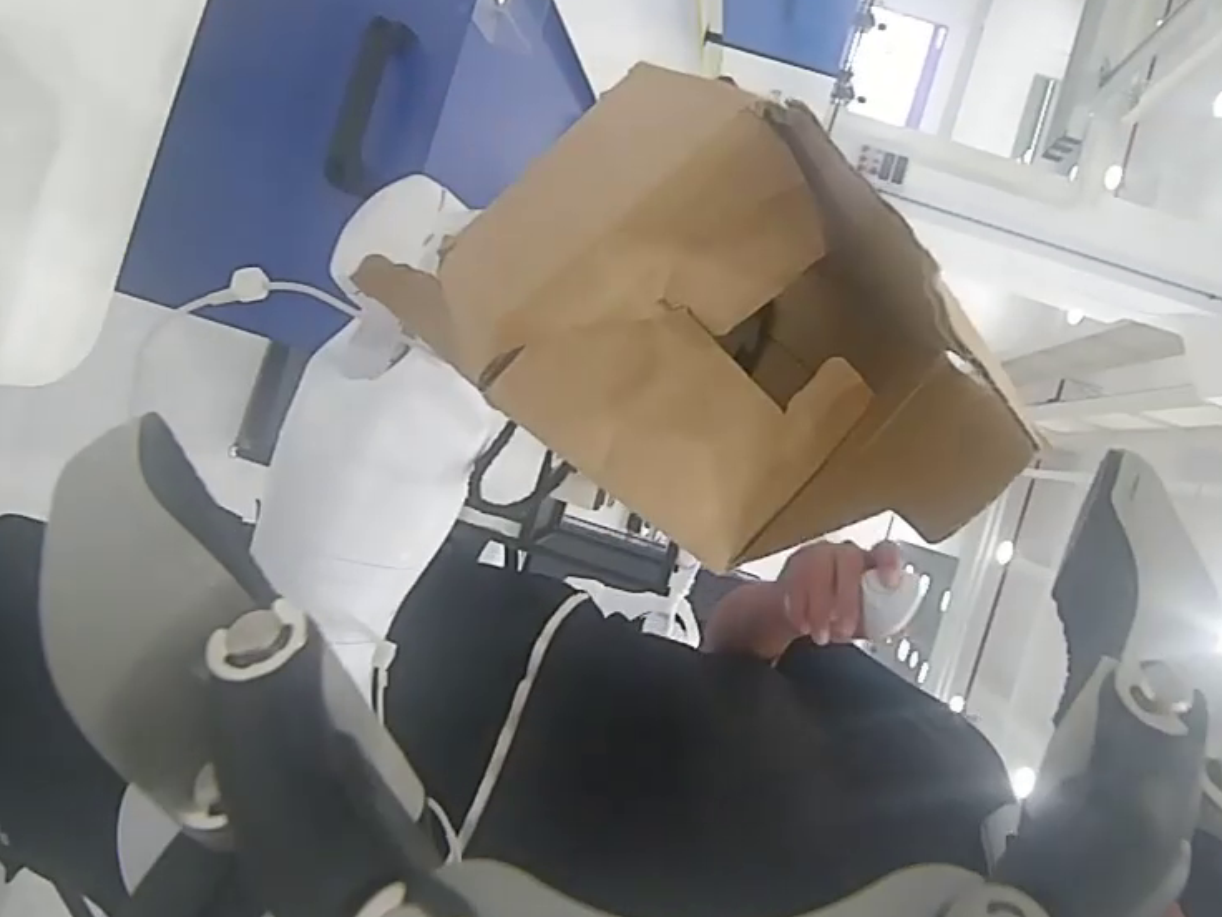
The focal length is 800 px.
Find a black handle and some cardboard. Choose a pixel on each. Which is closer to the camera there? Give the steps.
Black handle: pixel (389, 37), depth ~ 62.1 cm
Cardboard: pixel (693, 231), depth ~ 16.0 cm
Compare the depths: 16.0 < 62.1
Closer: cardboard
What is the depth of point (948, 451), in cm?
17.4
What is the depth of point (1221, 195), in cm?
566.7
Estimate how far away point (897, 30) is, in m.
6.351
